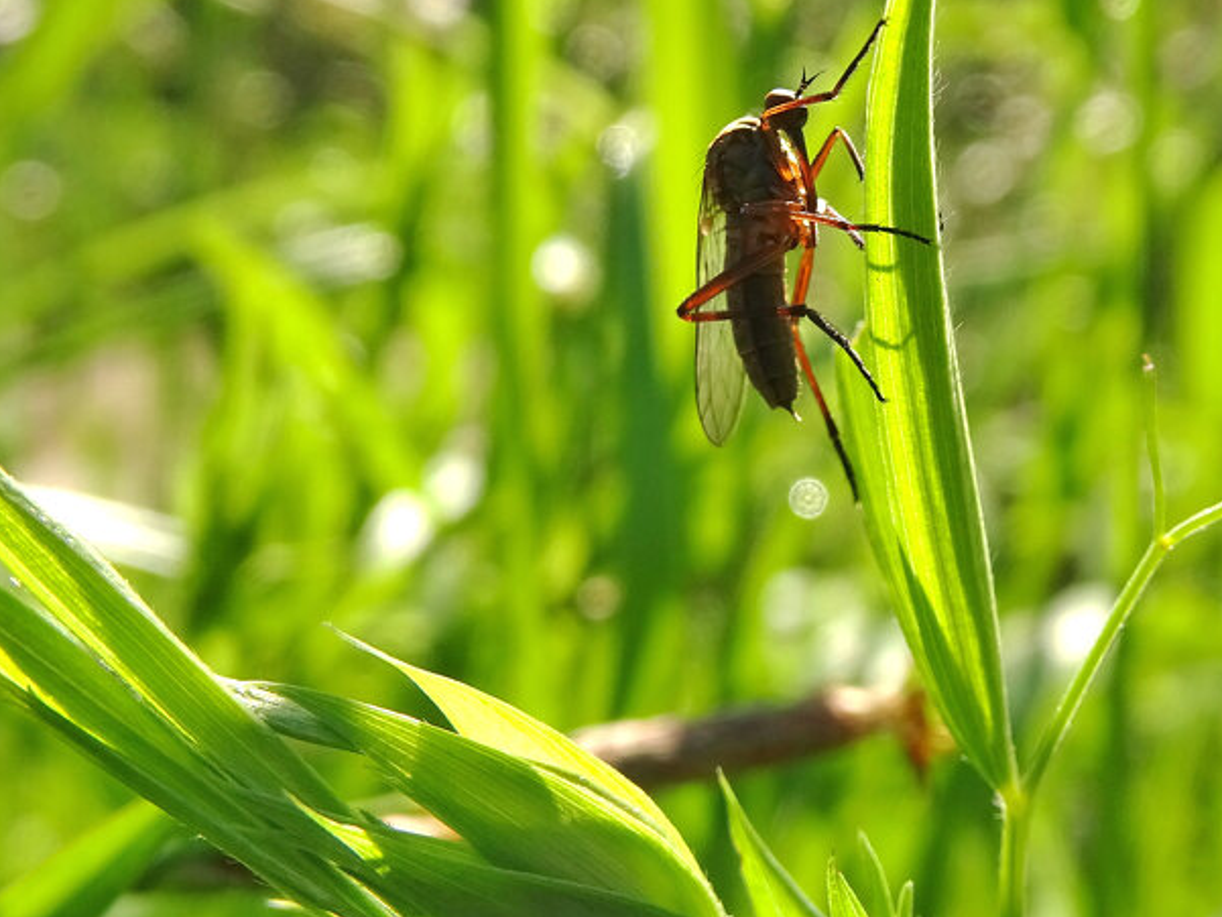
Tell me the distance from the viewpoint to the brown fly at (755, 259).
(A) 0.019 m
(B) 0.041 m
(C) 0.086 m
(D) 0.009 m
(C) 0.086 m
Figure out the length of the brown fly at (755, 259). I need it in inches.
0.4 in
